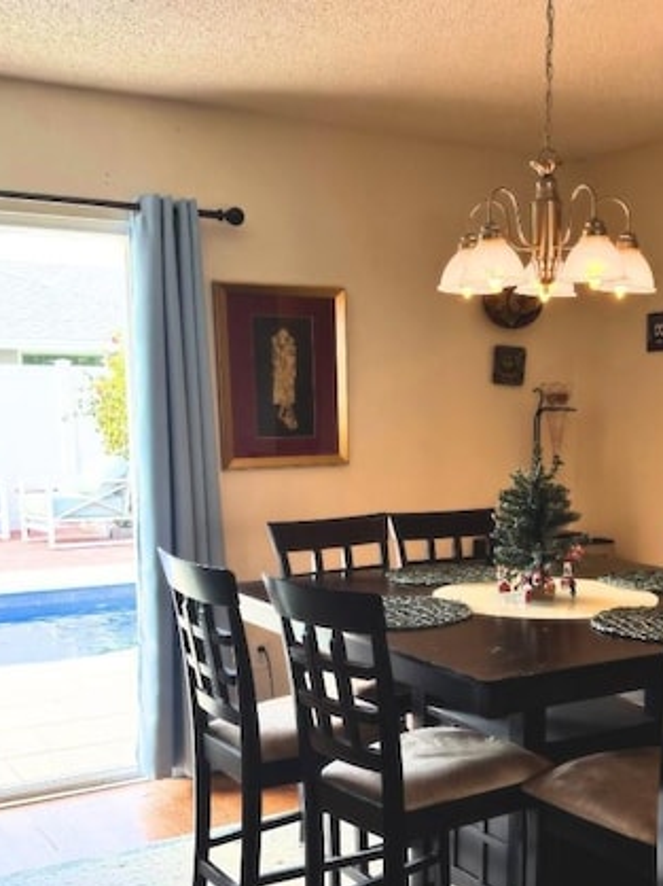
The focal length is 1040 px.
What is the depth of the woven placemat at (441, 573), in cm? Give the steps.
Edge pixels: (387, 579), (495, 570)
Physical span: about 33.1 cm
Span in pixels = sqrt((495 - 387)^2 + (579 - 570)^2) = 108 px
Depth = focal length * physical span / span in pixels = 1040 * 33.1 / 108 = 318.7 cm
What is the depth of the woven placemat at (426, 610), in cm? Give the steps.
Edge pixels: (384, 612), (471, 612)
Physical span: about 21.7 cm
Span in pixels = 471 - 384 = 87 px
Depth = focal length * physical span / span in pixels = 1040 * 21.7 / 87 = 259.4 cm
